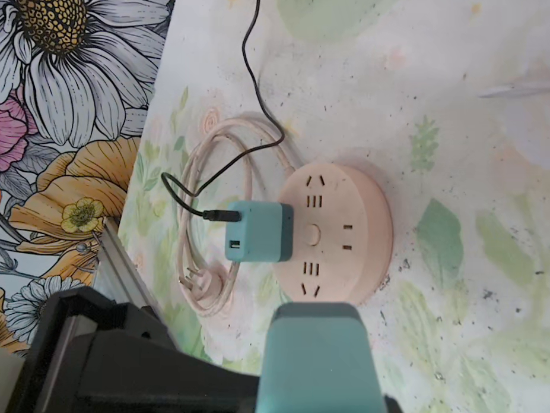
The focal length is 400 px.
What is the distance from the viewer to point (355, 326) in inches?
3.64

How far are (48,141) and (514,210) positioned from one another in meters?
0.61

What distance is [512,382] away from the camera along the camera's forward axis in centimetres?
20.7

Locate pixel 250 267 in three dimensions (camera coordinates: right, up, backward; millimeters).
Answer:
(-21, -55, -396)

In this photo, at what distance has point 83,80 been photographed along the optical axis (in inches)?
23.38

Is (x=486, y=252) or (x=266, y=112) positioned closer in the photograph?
(x=486, y=252)

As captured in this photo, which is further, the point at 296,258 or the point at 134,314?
the point at 296,258

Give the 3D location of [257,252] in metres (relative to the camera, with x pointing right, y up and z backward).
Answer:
(-0.011, -0.029, -0.283)

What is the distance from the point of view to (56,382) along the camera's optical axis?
137mm

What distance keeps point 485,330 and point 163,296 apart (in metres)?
0.41

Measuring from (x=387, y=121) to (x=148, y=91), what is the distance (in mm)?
475

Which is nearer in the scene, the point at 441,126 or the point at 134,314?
the point at 134,314

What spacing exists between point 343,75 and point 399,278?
15.5 centimetres

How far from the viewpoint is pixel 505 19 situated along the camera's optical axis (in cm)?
21.7

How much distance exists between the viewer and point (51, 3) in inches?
21.19

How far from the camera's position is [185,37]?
1.738 feet

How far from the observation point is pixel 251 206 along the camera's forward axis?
0.28m
